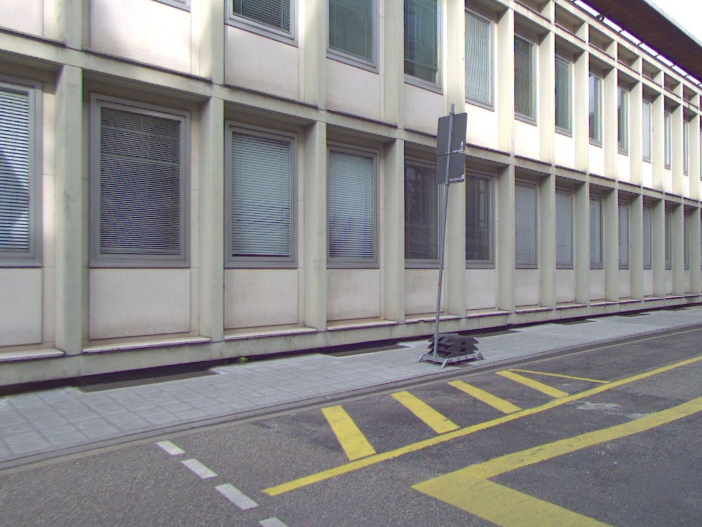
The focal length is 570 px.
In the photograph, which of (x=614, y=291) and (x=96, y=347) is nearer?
(x=96, y=347)

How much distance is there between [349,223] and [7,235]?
18.0ft

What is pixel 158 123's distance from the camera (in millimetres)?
9250

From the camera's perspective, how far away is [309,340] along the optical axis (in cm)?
956

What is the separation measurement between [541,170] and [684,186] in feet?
33.0

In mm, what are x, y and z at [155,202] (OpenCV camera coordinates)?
(-3448, -1037, 10190)

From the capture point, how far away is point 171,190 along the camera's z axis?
9.05 meters

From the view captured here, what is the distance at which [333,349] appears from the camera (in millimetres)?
10112

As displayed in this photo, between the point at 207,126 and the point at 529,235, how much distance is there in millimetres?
9406

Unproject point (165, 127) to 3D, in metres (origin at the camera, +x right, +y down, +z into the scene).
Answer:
(-2.69, -1.90, 8.36)

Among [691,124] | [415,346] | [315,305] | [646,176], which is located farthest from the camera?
[691,124]

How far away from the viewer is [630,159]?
1864cm

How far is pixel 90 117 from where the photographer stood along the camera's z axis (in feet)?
25.1

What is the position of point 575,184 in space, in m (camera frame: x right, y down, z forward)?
(6.54, -2.20, 16.24)

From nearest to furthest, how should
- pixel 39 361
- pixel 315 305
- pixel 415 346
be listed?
pixel 39 361 → pixel 315 305 → pixel 415 346

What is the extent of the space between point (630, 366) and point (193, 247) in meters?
6.94

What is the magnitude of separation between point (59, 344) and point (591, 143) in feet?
48.0

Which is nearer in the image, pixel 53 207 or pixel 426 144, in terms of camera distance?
pixel 53 207

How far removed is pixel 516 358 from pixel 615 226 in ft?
32.9

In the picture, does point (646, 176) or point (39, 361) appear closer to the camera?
point (39, 361)

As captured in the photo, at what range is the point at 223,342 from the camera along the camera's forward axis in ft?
28.0

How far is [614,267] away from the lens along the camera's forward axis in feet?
57.1

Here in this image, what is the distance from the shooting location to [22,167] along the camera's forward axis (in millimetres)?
7187
